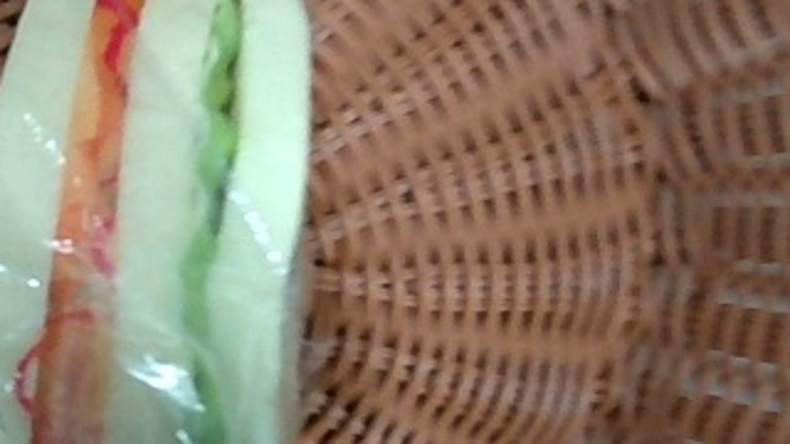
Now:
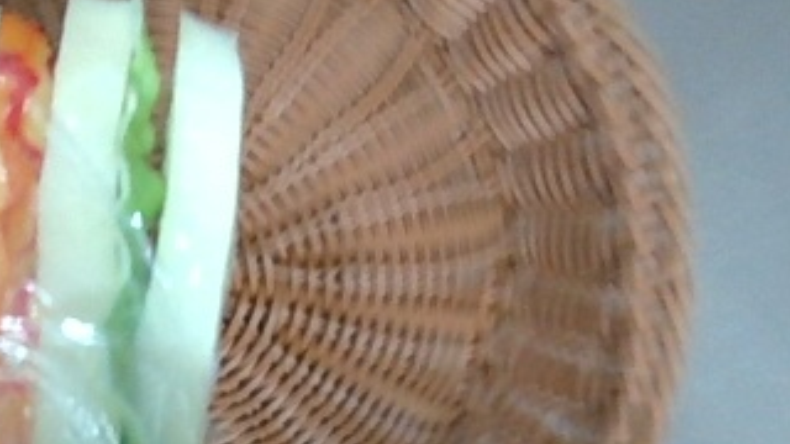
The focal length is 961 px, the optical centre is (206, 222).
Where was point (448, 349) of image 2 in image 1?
[565, 387]
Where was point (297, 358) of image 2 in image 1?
[348, 408]
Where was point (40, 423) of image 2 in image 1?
moved
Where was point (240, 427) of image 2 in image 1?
out of view
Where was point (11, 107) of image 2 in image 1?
moved
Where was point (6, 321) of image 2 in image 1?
moved
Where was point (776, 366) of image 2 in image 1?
out of view
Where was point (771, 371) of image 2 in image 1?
out of view
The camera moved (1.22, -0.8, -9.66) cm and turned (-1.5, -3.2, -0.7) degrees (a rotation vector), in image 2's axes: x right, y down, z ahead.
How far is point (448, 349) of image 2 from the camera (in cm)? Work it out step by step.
In image 1: (565, 387)
Lens distortion: small
Corrected for the turn = (565, 387) rotated by (1.5, 3.2, 0.7) degrees = (624, 369)
Shift in x = 624 − 448 = 176 px
Pixels from centre = 624 − 206 = 418 px
Depth = (focal length × move right − pixels from centre × move ahead) ÷ shift = (961 × 1.22 − 418 × (-9.66)) ÷ 176 = (1172.42 − (-4037.88)) ÷ 176 = 5210.3 ÷ 176 = 29.6 cm
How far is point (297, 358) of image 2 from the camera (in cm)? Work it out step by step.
In image 1: (348, 408)
Lens distortion: small
Corrected for the turn = (348, 408) rotated by (1.5, 3.2, 0.7) degrees = (400, 386)
Shift in x = 400 − 297 = 103 px
Pixels from centre = 400 − 206 = 194 px
Depth = (focal length × move right − pixels from centre × move ahead) ÷ shift = (961 × 1.22 − 194 × (-9.66)) ÷ 103 = (1172.42 − (-1874.04)) ÷ 103 = 3046.46 ÷ 103 = 29.6 cm
